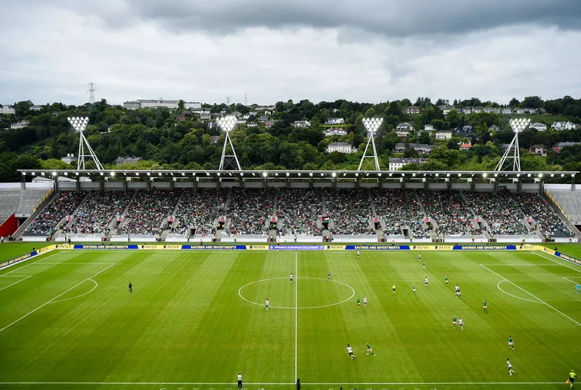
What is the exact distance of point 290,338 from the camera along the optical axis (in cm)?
3120

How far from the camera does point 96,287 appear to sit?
43.4m

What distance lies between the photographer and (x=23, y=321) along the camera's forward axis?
113 ft

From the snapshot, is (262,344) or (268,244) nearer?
(262,344)

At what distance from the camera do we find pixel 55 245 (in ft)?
200

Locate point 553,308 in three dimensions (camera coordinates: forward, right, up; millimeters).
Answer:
(37250, 22406, -9671)

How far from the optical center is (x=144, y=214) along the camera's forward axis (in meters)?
71.9

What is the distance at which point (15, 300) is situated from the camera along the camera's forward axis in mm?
39500

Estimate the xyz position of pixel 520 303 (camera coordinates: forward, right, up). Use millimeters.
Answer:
(38719, 20340, -9584)

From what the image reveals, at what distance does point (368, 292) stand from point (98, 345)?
23.8 metres

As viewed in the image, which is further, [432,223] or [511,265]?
[432,223]

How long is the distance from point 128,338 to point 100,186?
54.2m

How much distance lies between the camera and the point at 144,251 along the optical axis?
199 ft

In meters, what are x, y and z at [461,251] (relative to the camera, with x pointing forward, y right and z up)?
(60.53, 23.63, -7.75)

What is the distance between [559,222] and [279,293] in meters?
52.2

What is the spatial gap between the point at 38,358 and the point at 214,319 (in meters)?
12.2

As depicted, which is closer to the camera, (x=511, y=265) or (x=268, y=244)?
(x=511, y=265)

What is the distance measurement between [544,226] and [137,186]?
225 ft

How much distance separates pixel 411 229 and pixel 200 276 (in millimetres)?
35507

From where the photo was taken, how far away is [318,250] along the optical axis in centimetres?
6072

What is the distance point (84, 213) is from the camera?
72.4 meters

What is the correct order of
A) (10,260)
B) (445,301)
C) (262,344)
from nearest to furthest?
(262,344), (445,301), (10,260)

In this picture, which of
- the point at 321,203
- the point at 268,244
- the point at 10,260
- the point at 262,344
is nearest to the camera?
the point at 262,344
